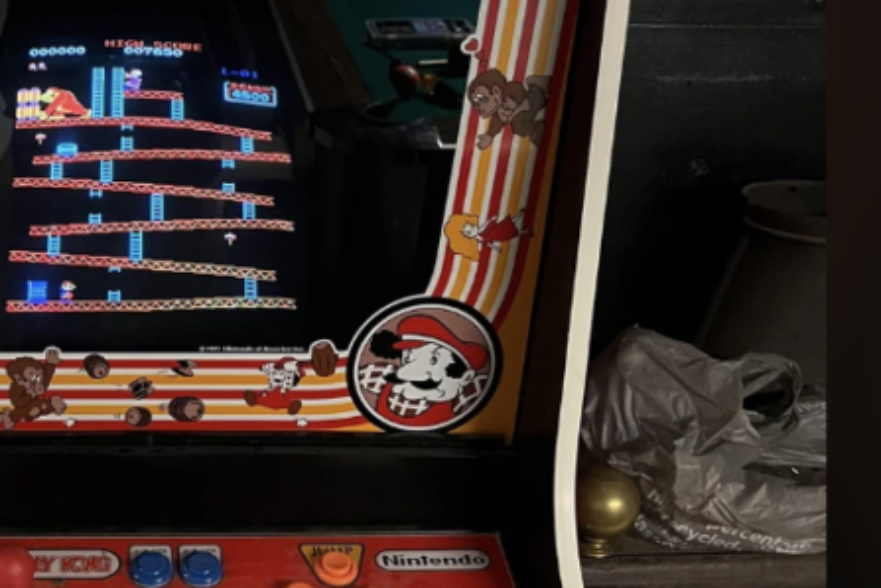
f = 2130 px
Any idea how wide the plastic bag located at column 710, row 444 is? Give it in m.
=> around 0.26 m
What's the range from the camera to the plastic bag located at column 710, row 444? Give it in m.
=> around 1.94 m
